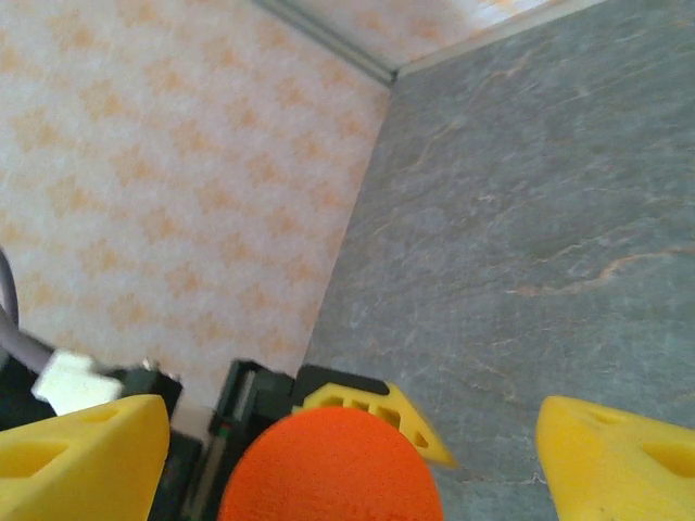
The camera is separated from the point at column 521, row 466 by 36.3 cm.
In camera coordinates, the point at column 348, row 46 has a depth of 74.5 cm.
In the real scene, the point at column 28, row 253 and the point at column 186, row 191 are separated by 22.7 cm, point to point.
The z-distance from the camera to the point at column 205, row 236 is 69.5 cm.
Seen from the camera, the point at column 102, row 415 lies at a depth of 8.0 cm.
